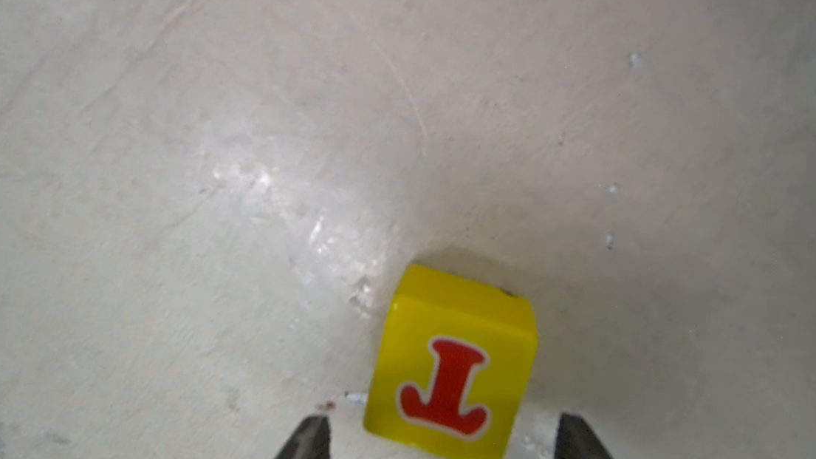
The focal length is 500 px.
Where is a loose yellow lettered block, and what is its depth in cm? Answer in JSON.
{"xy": [453, 369], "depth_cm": 9.7}
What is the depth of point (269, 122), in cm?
11.4
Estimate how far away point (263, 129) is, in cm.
11.4
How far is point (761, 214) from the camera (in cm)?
10.6
